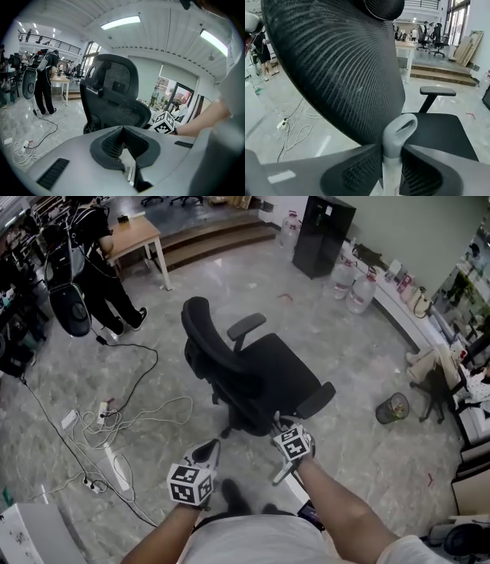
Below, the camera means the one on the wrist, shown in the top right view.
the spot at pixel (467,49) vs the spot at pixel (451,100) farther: the spot at pixel (467,49)
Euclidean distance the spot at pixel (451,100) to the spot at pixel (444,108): 0.4 metres
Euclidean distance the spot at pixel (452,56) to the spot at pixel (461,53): 0.4 metres
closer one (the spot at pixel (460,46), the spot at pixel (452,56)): the spot at pixel (460,46)
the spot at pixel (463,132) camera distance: 0.5 metres
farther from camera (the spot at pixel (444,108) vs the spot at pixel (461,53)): the spot at pixel (461,53)
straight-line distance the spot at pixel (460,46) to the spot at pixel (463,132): 3.7 metres
